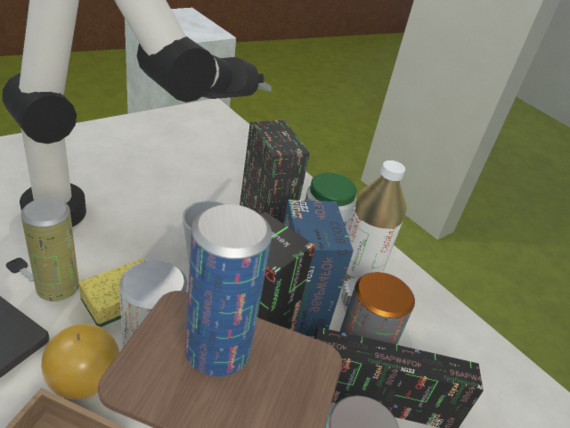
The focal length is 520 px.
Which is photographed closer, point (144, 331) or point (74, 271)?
point (144, 331)

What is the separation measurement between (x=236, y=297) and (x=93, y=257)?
467 mm

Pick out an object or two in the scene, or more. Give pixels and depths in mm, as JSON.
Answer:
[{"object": "box", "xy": [272, 168], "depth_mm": 745}, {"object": "can", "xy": [51, 248], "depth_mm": 617}, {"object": "bottle", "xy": [377, 221], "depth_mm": 708}]

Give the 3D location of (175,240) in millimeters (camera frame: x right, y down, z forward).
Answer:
(-168, 40, 802)

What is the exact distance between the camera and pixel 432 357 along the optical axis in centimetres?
59.1

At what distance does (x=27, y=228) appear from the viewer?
0.60 metres

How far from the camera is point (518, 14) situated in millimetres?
1696

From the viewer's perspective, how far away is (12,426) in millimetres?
507

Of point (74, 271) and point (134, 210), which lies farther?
point (134, 210)

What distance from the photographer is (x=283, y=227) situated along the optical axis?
0.55 m

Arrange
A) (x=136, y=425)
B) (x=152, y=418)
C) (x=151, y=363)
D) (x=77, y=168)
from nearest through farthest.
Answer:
(x=152, y=418) → (x=151, y=363) → (x=136, y=425) → (x=77, y=168)

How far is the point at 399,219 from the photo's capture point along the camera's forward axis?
0.71 meters

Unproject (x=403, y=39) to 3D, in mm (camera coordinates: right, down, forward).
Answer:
(474, -694, 2081)

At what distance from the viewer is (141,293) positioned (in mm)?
566

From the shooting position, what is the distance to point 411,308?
616 mm

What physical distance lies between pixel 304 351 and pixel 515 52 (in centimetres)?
163.8

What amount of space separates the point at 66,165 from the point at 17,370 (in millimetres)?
293

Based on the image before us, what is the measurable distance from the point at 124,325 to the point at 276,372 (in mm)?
249
